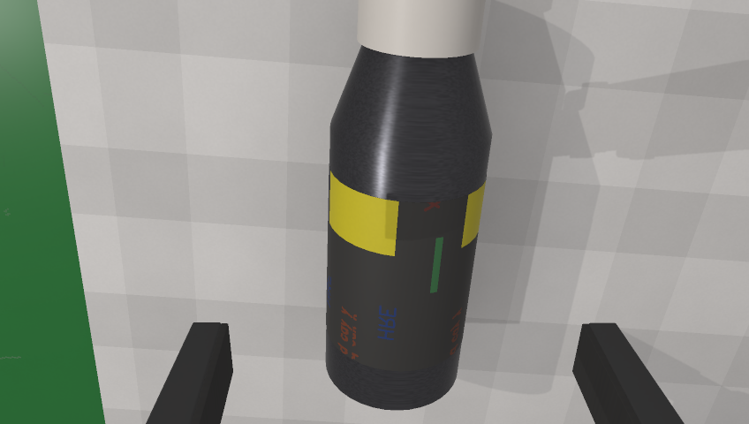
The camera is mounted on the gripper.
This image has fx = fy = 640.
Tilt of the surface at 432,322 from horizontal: 25 deg
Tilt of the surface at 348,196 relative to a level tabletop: 47 deg
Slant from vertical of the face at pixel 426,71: 70 deg
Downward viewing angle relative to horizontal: 62 deg
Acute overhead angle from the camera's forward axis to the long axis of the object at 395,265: 3 deg
